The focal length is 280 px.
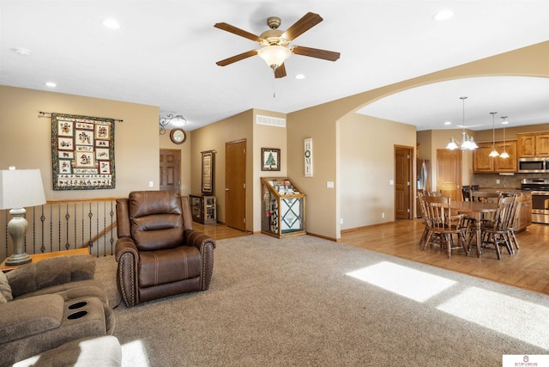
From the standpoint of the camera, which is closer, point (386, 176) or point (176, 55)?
point (176, 55)

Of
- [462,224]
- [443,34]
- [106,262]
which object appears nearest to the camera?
[443,34]

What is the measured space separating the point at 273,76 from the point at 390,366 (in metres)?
3.61

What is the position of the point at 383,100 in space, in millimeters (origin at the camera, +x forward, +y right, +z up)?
(5434, 2104, 1614)

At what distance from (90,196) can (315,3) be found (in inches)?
192

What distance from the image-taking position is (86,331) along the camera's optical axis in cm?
140

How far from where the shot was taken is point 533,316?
2.54 metres

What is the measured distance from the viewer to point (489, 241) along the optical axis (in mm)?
4816

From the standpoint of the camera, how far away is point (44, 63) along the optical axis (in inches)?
140

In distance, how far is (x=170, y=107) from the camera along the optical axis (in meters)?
5.89

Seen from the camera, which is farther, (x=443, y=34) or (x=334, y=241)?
(x=334, y=241)

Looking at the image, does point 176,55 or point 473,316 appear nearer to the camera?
point 473,316

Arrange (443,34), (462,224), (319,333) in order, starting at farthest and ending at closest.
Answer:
(462,224), (443,34), (319,333)

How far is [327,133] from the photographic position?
557 cm

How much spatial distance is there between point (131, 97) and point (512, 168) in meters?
9.76

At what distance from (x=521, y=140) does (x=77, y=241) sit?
10.8m

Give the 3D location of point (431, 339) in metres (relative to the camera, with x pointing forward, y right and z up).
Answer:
(2.20, 1.23, -1.23)

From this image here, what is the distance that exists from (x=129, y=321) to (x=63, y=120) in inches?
155

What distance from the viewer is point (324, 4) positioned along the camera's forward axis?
2377mm

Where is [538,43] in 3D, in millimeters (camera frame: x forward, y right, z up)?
(2998, 2822, 1496)

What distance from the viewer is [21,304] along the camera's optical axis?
55.5 inches

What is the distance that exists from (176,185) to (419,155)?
760 centimetres

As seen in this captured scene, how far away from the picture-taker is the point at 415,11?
8.16ft
